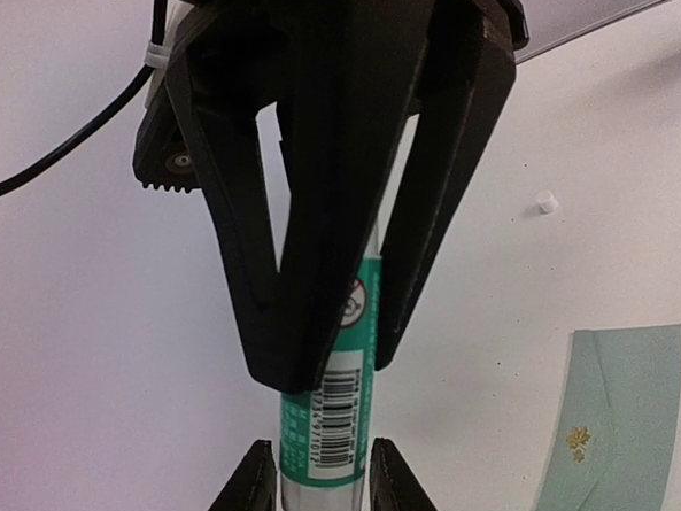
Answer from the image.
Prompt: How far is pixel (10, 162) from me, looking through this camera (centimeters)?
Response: 41.3 centimeters

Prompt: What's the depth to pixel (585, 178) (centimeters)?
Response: 39.8 centimeters

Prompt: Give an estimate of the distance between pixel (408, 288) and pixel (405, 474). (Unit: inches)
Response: 1.6 inches

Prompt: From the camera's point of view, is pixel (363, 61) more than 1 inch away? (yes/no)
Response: yes

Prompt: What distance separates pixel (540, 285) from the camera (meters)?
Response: 0.389 meters

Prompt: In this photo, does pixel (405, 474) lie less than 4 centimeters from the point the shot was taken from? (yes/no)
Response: no

